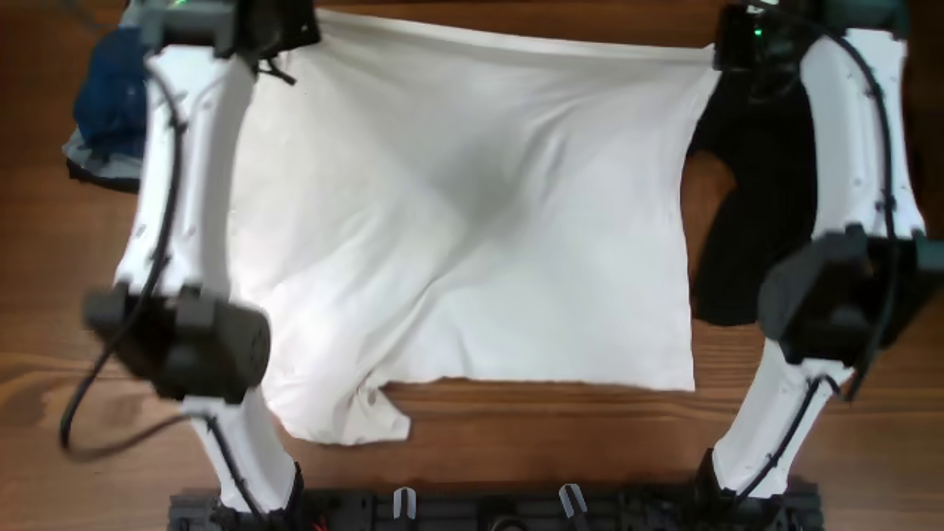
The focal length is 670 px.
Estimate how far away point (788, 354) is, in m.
0.553
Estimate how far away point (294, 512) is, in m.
0.695
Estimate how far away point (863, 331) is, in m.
0.532
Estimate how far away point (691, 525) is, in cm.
73.2
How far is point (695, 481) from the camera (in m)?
0.711
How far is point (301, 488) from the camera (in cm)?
71.4
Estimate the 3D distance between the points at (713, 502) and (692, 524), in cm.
5.3
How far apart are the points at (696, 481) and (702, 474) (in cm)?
2.5
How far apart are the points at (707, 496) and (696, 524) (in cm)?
4.8
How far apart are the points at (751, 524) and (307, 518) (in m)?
0.466
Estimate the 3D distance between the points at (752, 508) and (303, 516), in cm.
46.1
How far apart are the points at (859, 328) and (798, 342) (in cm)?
4.5
